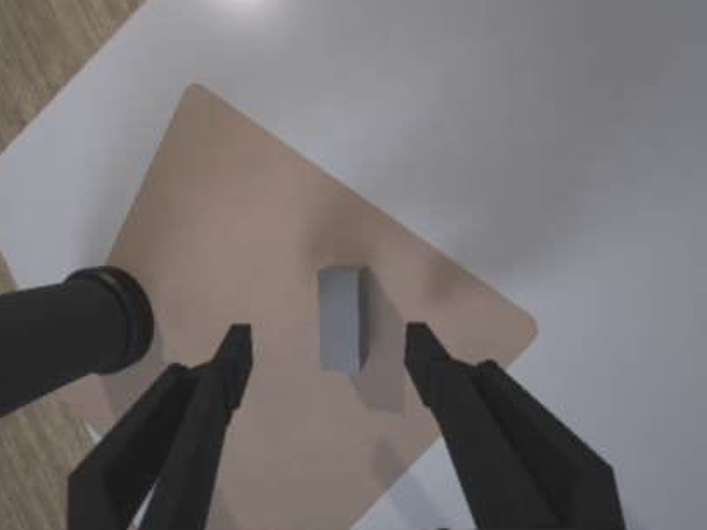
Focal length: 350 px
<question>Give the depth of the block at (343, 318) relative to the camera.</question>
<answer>Close to 0.208 meters.</answer>
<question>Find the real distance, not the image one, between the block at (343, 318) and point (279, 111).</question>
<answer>Estimated: 0.142 meters.</answer>
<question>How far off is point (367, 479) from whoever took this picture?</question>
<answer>0.251 meters.</answer>
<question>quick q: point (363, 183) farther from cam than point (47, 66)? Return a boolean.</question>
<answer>false</answer>
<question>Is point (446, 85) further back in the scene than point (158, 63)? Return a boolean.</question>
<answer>false</answer>
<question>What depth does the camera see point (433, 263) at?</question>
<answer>About 0.222 meters from the camera.</answer>
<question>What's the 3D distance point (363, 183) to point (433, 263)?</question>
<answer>My estimate is 0.065 meters.</answer>
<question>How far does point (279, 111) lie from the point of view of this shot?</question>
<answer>0.232 meters, roughly.</answer>
